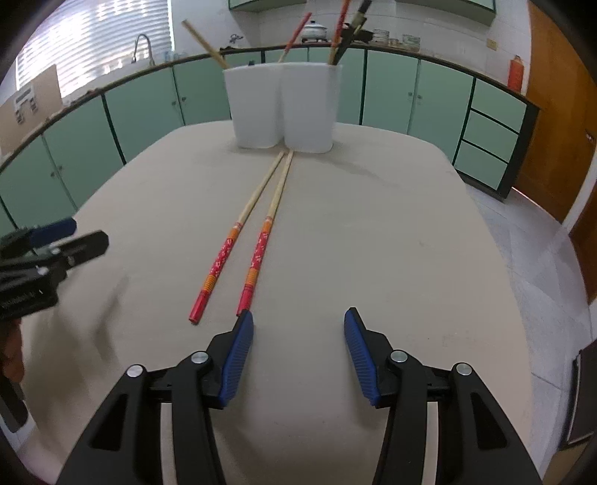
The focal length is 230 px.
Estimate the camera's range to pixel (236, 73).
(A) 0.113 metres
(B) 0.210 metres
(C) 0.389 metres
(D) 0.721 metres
B
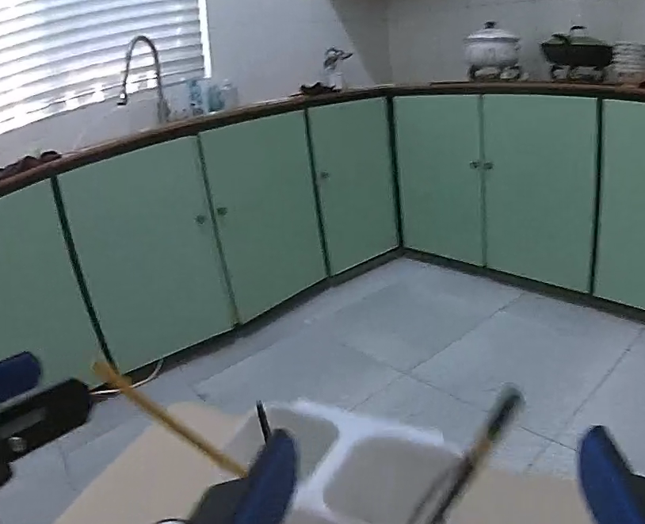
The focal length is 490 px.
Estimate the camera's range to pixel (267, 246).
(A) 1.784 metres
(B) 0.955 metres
A
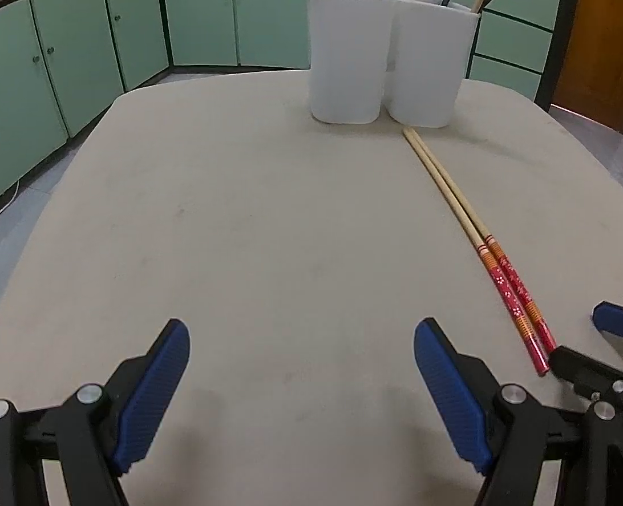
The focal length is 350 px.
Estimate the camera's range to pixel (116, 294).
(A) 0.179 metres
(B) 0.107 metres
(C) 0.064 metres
A
